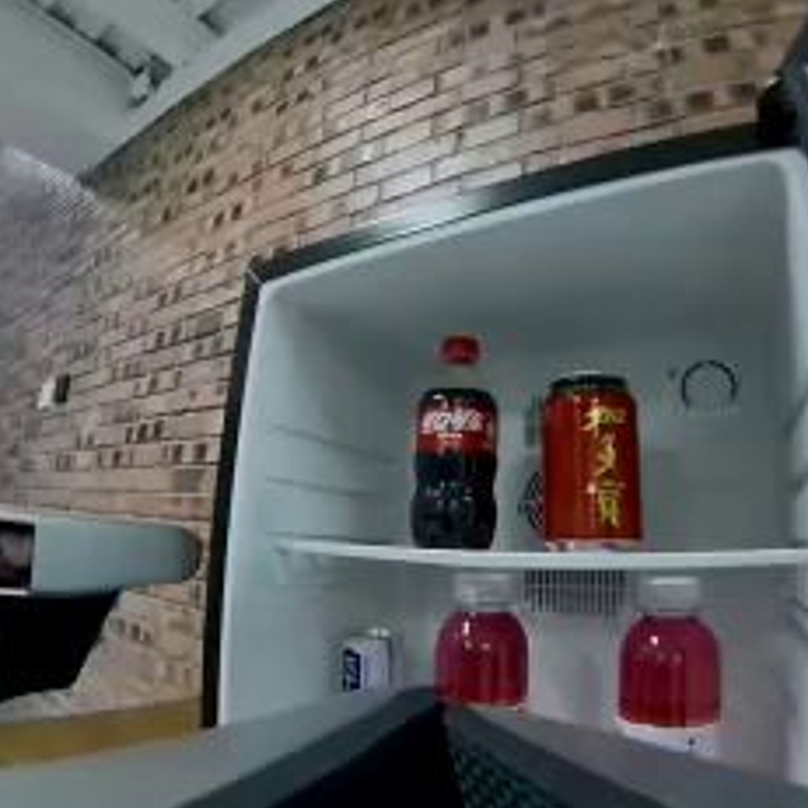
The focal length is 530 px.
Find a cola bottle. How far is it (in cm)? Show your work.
Pixel: (459, 445)
Edge pixels: (451, 548), (459, 338)
Apparent size = sqrt((459 - 451)^2 + (548 - 338)^2) = 210 px
True size: about 15.5 cm
Distance = focal length * true size / apparent size = 530 * 15.5 / 210 = 39.1 cm
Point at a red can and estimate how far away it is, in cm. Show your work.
Pixel: (589, 466)
Edge pixels: (543, 459), (638, 459)
Apparent size = 638 - 543 = 95 px
True size: about 6.1 cm
Distance = focal length * true size / apparent size = 530 * 6.1 / 95 = 34.0 cm
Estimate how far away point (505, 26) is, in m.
0.892
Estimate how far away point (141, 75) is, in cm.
168.6
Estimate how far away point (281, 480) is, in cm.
39.0
